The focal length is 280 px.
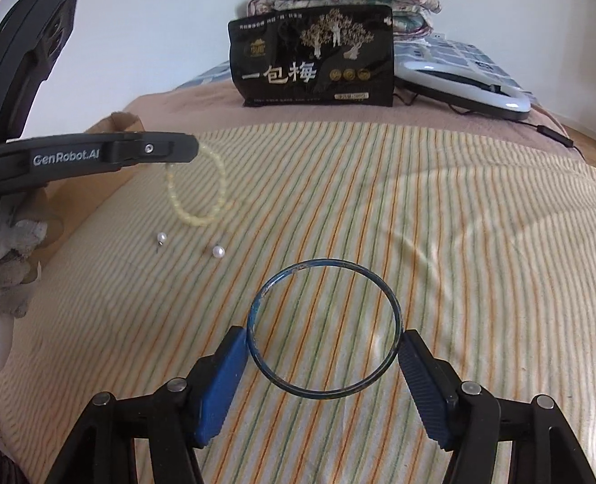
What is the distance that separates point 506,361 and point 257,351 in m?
0.136

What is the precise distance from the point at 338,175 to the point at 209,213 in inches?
4.58

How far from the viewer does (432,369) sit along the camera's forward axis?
0.253 ft

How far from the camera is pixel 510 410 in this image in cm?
5.3

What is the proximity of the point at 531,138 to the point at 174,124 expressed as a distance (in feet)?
1.818

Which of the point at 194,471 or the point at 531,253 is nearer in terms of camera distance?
the point at 194,471

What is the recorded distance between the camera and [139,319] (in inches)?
6.73

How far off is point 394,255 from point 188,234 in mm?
162

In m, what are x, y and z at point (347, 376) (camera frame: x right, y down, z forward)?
(0.025, 0.069, 0.129)

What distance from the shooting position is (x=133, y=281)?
19.5cm

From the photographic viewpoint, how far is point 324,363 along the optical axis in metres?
0.136

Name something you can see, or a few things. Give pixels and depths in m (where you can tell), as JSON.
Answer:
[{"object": "striped yellow towel", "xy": [454, 238], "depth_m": 0.172}, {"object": "pale yellow beaded bracelet", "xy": [197, 191]}, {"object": "thin dark-blue rigid bangle", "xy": [324, 328]}]

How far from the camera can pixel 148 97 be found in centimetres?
58.3

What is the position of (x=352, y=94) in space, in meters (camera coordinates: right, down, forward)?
(0.071, -0.205, 0.337)

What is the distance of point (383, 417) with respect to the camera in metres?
0.111

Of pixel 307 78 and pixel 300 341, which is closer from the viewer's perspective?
pixel 300 341

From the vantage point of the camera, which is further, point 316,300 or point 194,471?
point 316,300

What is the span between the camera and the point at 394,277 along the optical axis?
0.530 feet
